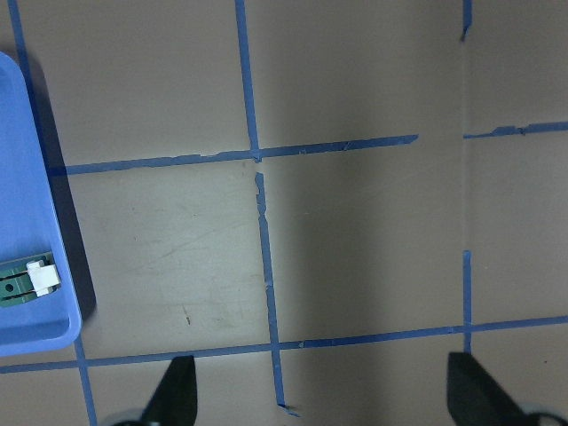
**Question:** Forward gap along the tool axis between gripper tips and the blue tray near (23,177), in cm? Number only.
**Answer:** 31.6

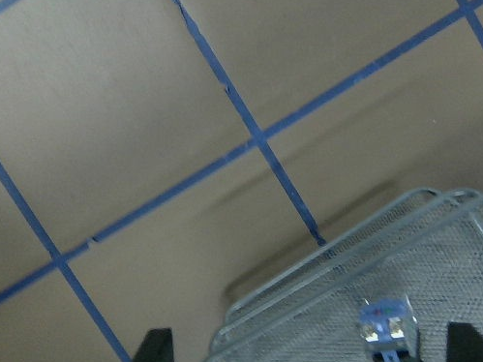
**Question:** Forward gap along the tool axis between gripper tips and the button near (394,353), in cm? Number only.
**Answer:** 16.6

